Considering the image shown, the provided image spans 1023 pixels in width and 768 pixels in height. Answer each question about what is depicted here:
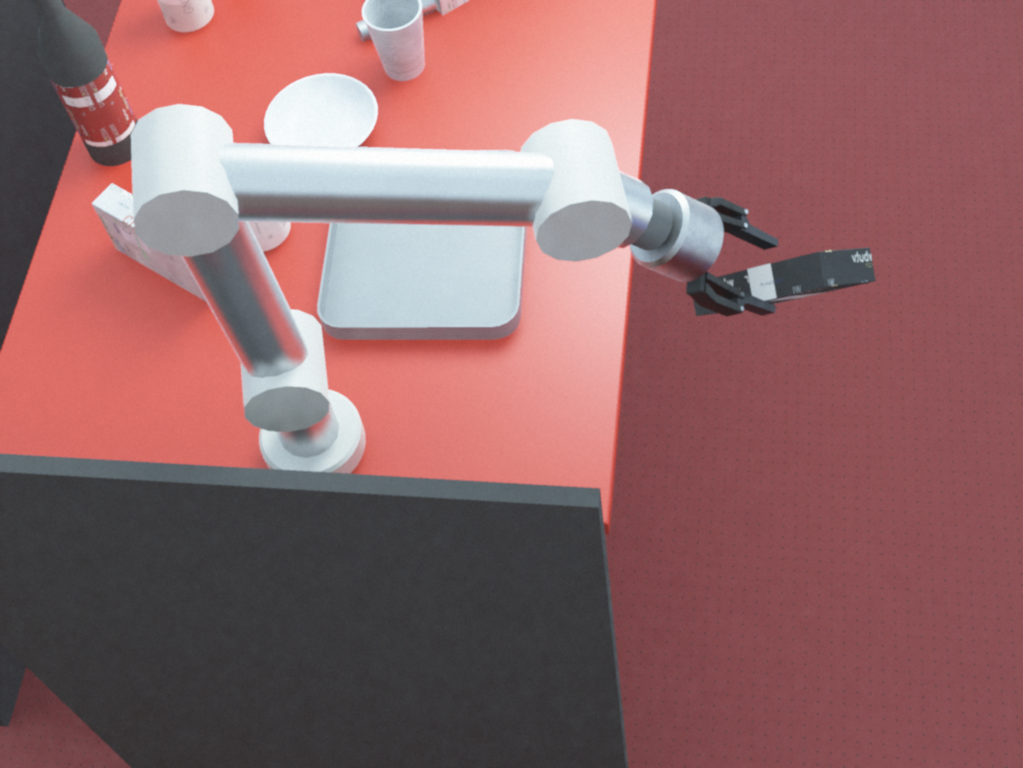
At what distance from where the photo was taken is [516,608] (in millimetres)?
1583

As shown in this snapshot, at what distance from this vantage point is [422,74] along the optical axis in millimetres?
1986

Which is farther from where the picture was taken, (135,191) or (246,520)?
(246,520)

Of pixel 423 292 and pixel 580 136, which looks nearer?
pixel 580 136

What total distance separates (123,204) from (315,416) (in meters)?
0.435

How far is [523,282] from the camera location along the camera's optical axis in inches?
70.32

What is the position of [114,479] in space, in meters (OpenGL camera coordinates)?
(-0.380, -0.091, -1.423)

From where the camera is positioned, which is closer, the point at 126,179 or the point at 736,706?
the point at 126,179

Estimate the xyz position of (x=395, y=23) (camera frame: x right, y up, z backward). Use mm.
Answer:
(-154, 477, -1970)

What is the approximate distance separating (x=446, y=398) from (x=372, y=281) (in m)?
0.195

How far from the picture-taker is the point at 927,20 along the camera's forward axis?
3.166 meters

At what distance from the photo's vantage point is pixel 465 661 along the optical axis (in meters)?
1.741

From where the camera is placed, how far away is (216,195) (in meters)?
1.244

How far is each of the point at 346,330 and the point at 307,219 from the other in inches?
17.88

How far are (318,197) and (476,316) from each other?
0.501m

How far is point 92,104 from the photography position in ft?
6.089

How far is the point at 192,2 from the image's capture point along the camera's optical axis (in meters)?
2.024
